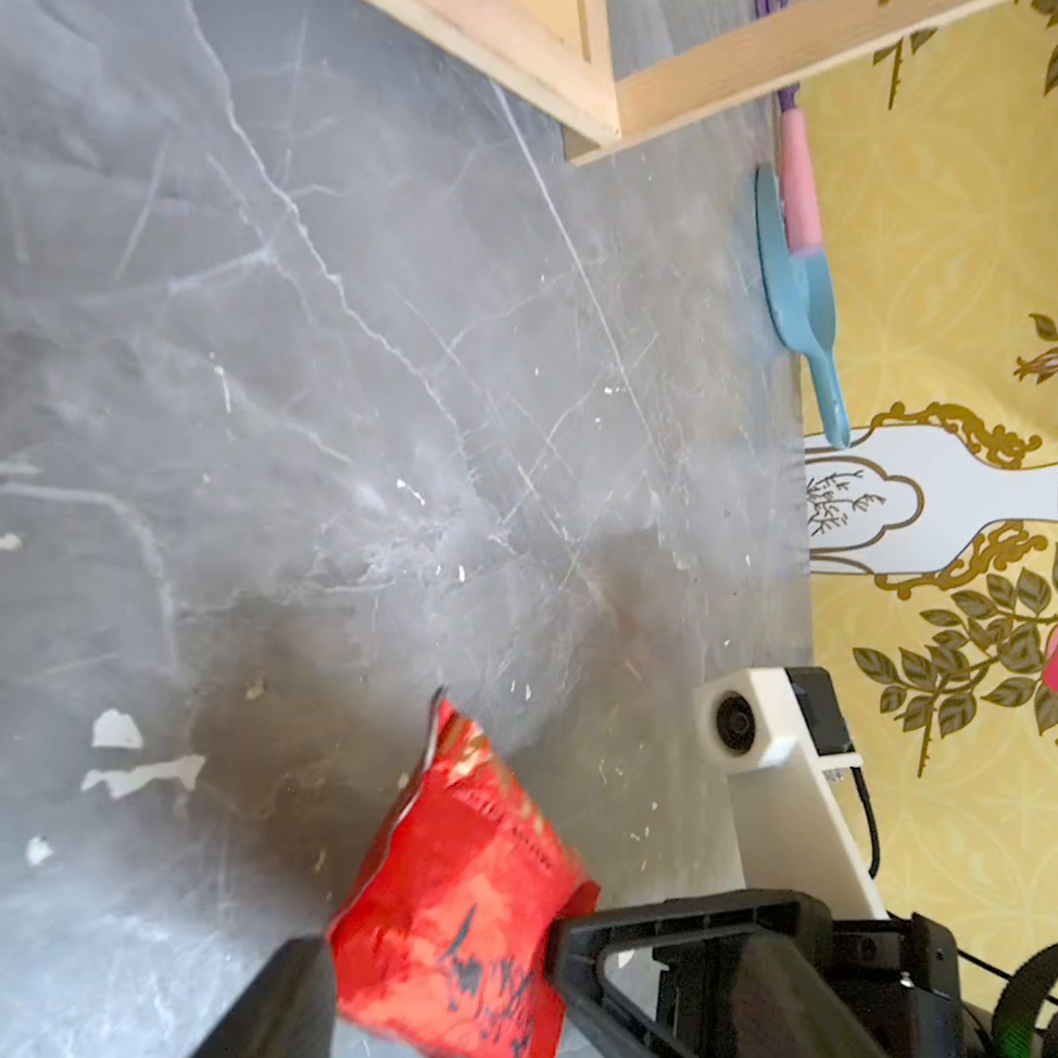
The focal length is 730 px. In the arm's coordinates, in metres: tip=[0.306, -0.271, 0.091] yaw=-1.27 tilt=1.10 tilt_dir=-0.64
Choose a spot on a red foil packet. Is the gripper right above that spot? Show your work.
Red foil packet: at (464, 889)
Spot straight below the gripper: (147, 868)
Error right in the image ≈ 0.049 m
Error up in the image ≈ -0.011 m
Image right, in the arm's axes = (cos(yaw), sin(yaw)) = (cos(-1.27), sin(-1.27)) = (0.296, -0.955)
Image up, in the arm's axes = (-sin(yaw), cos(yaw)) = (0.955, 0.296)
Move = error right * image right + error up * image up = 0.049 * (0.296, -0.955) + (-0.011) * (0.955, 0.296) = (0.004, -0.050) m
Target = tip + move = (0.306, -0.271) + (0.004, -0.050) = (0.310, -0.321) m
Distance to move = sqrt(0.004^2 + (-0.050)^2) = 0.050 m
Lined up (within 0.02 m)? 0.050 >= 0.02, so no
